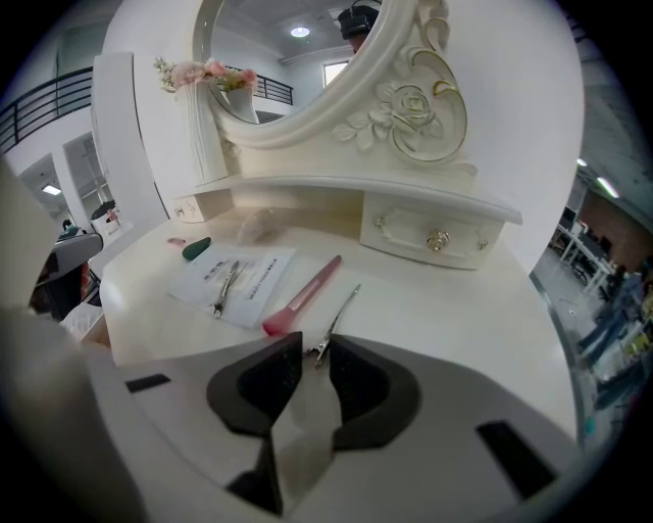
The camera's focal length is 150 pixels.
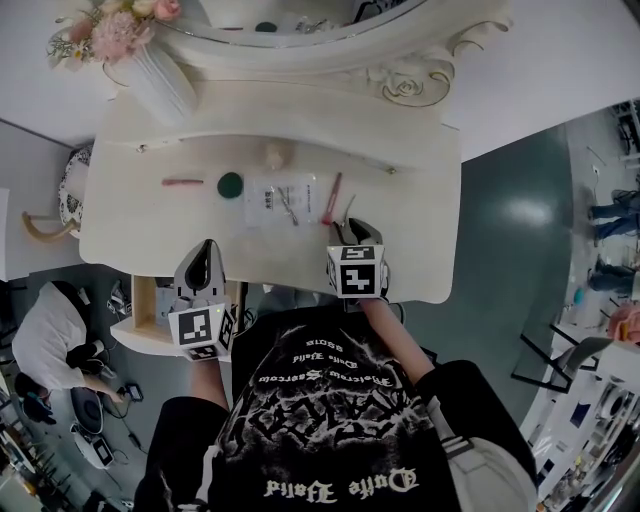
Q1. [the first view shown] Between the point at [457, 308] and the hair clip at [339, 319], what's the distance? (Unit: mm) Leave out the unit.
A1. 119

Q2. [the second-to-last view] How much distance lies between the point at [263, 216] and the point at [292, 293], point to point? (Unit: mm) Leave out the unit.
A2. 139

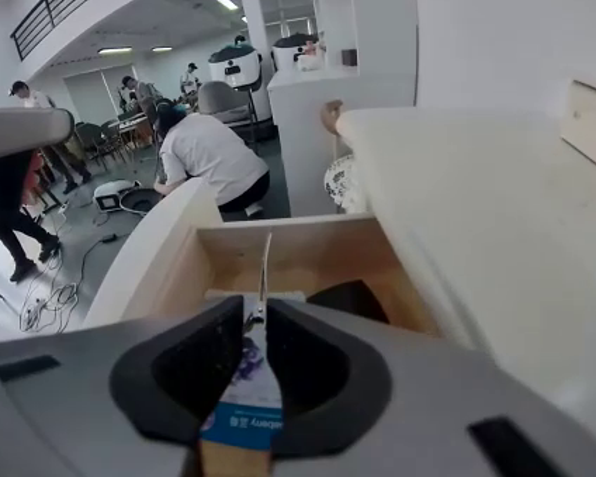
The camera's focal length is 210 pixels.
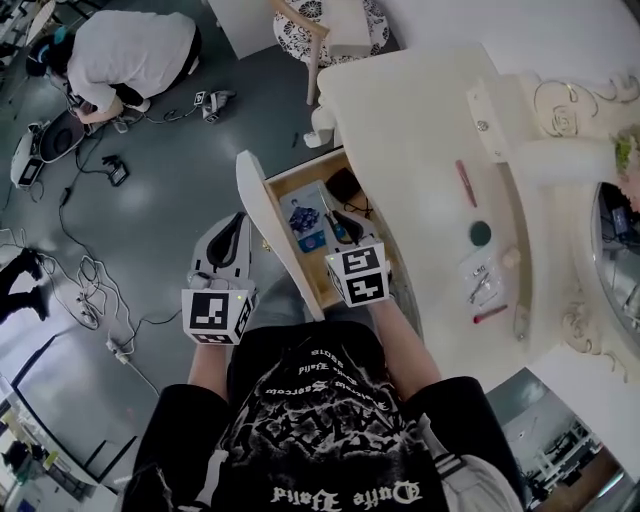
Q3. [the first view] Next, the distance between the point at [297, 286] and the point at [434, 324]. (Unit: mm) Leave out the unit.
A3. 133

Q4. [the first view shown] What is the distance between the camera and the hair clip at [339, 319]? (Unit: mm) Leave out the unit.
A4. 126

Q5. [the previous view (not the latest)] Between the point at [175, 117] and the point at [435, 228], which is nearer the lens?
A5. point at [435, 228]

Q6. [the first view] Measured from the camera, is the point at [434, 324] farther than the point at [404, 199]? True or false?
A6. False

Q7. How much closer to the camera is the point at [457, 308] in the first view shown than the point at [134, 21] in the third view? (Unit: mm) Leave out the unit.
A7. 1628

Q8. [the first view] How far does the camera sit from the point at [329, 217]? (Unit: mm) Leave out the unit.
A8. 285

